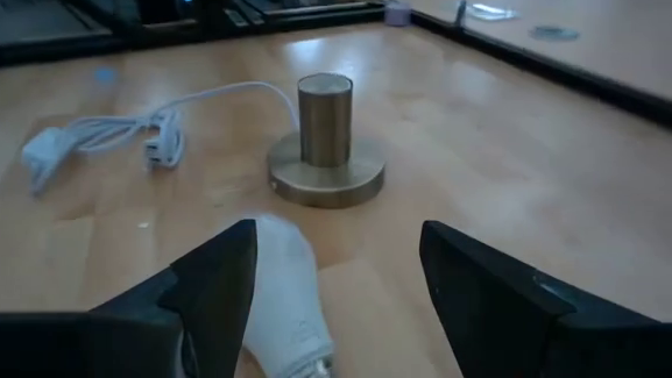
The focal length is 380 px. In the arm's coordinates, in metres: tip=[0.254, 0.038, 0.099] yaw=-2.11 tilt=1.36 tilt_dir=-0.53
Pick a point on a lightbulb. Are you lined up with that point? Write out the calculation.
Lightbulb: pixel (283, 289)
Going straight down, the gripper lands: below the image
Offset right in the image ~ -0.023 m
Offset up in the image ~ 0.033 m
Image right, in the arm's axes = (cos(yaw), sin(yaw)) = (cos(-2.11), sin(-2.11)) = (-0.513, -0.858)
Image up, in the arm's axes = (-sin(yaw), cos(yaw)) = (0.858, -0.513)
Move = offset right * image right + offset up * image up = -0.023 * (-0.513, -0.858) + 0.033 * (0.858, -0.513) = (0.040, 0.003) m
Goal = tip + move = (0.254, 0.038) + (0.040, 0.003) = (0.294, 0.041) m
Distance to move = sqrt(0.040**2 + 0.003**2) = 0.040 m
Lined up (within 0.02 m)? 0.040 >= 0.02, so no
